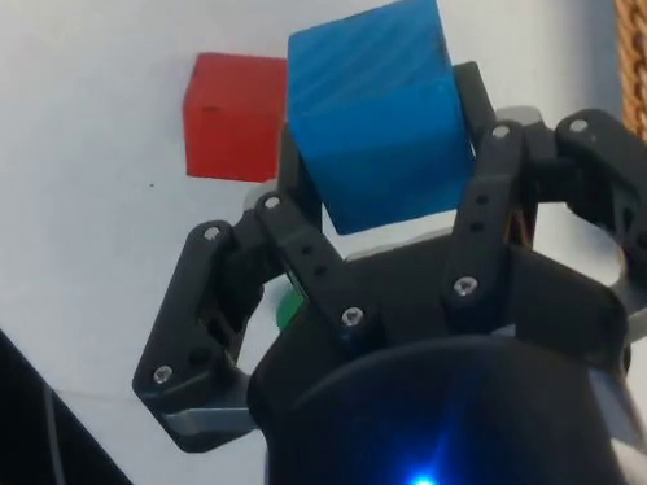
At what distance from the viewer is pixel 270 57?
0.427 metres

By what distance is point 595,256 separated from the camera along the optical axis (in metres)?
0.520

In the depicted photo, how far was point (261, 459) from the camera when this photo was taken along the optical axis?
2.408 ft

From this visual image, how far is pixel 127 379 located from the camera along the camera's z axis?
65.7 cm

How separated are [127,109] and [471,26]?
0.653 ft

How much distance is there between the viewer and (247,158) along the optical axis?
0.414 m

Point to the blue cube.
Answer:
(374, 112)

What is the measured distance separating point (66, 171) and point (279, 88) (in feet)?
0.553

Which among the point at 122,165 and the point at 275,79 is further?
the point at 122,165

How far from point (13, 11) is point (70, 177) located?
116 mm

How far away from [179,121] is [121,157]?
0.164ft

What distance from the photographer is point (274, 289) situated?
562mm

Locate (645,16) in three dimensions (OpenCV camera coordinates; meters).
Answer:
(0.132, -0.093, 0.332)

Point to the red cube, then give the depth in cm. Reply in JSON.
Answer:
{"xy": [234, 117], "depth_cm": 39.6}

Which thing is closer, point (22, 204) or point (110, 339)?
point (22, 204)

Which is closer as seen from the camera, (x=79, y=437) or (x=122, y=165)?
(x=122, y=165)

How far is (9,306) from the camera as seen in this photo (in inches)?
23.46

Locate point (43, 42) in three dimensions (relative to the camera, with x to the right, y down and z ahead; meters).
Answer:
(-0.154, -0.110, 0.429)

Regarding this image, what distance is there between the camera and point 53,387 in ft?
2.201
